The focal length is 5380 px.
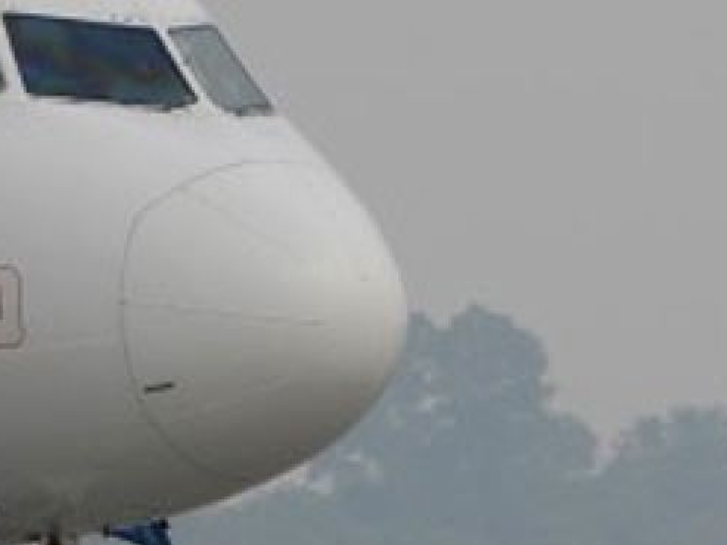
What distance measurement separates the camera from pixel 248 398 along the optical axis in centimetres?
3075

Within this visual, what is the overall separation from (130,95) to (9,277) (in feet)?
5.16

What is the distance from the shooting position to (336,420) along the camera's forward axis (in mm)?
31187

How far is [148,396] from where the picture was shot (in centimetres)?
3079

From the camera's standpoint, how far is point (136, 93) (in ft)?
104

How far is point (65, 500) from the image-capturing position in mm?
31578

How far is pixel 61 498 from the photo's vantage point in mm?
31563

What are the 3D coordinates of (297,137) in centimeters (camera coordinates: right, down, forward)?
(-39, -80, 3213)

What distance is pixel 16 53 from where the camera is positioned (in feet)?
103

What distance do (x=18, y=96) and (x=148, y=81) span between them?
88 cm

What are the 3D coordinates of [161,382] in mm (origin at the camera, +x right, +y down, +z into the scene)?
(-1152, 627, 30728)

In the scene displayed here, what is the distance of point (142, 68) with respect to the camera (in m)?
31.8

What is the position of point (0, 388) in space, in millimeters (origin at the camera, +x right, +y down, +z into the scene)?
(-2073, 663, 30839)

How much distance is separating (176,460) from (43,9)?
2.80 meters

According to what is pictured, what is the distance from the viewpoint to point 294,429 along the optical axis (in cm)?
3105
